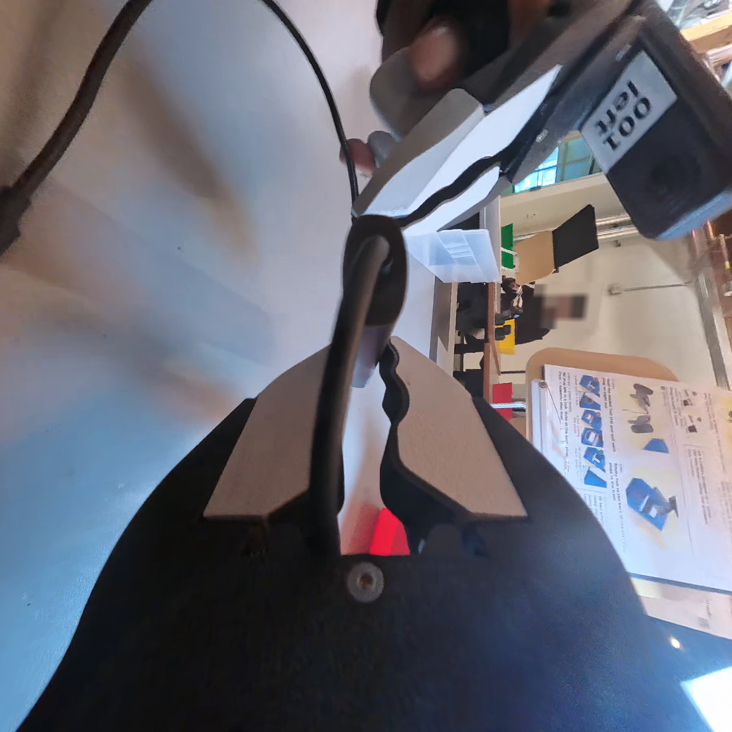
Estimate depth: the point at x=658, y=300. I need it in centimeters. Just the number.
404.4
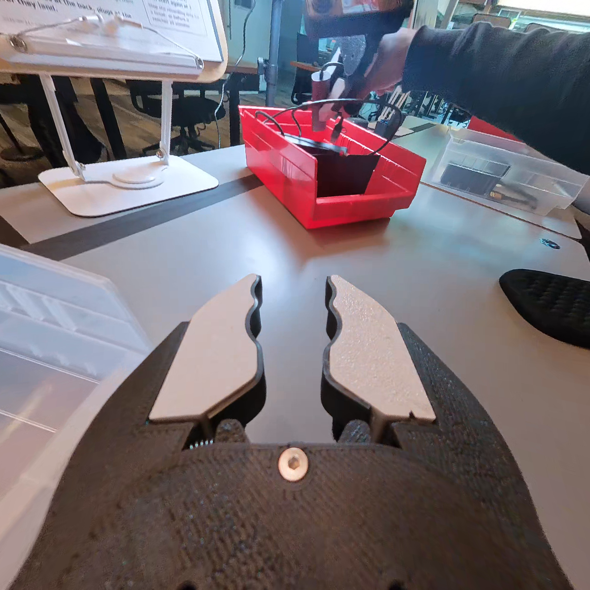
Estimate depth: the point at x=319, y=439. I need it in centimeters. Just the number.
18.3
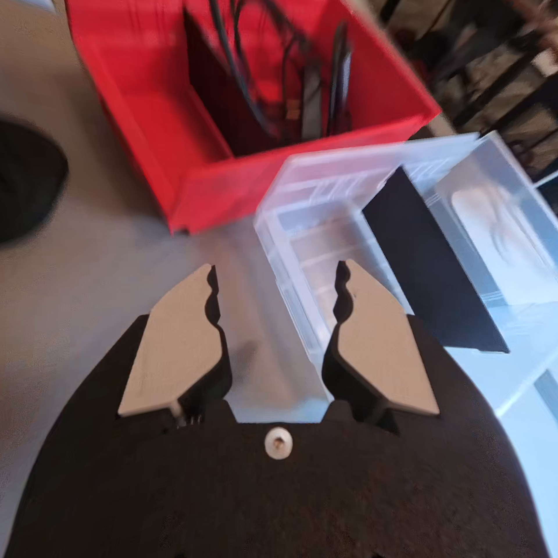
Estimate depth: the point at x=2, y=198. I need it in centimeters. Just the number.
17.9
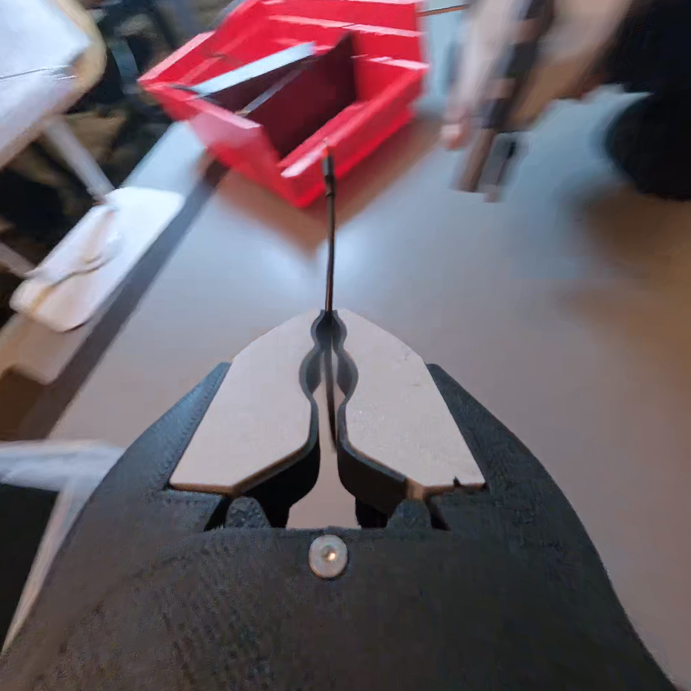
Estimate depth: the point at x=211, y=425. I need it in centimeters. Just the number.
7.5
